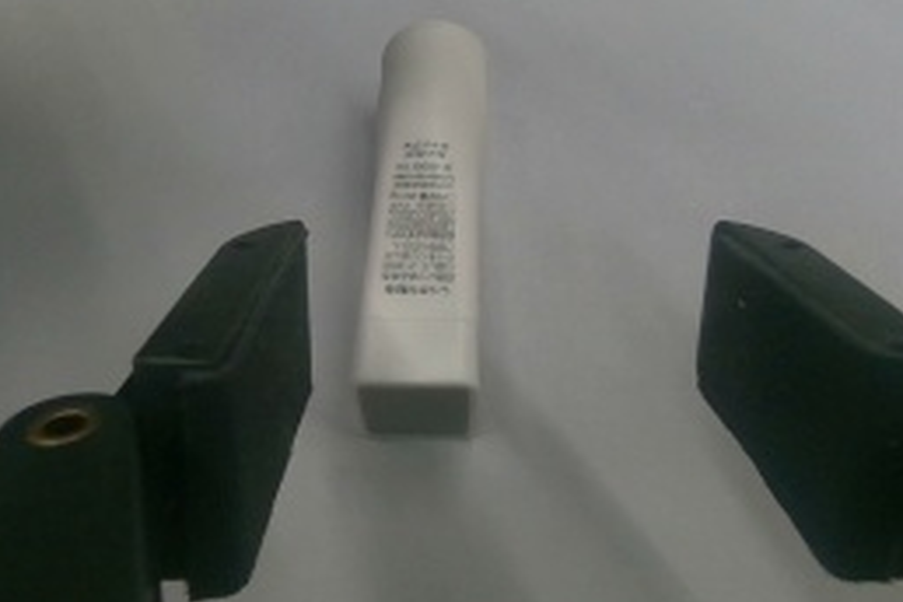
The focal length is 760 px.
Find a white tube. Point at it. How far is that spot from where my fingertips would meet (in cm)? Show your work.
Where the fingertips would meet: at (485, 272), depth ≈ 11.2 cm
White tube: at (421, 288), depth ≈ 12.7 cm
Forward = object depth - fingertip depth = 12.7 - 11.2 = 1.5 cm
Right of the fingertips ≈ -0.9 cm
Down from the fingertips ≈ 0.4 cm
Total distance = √(forward² + right² + down²) = √(1.5² + (-0.9)² + 0.4²) = 1.8 cm
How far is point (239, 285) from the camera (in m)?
0.080
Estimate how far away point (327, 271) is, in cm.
15.4
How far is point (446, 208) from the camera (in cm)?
13.8
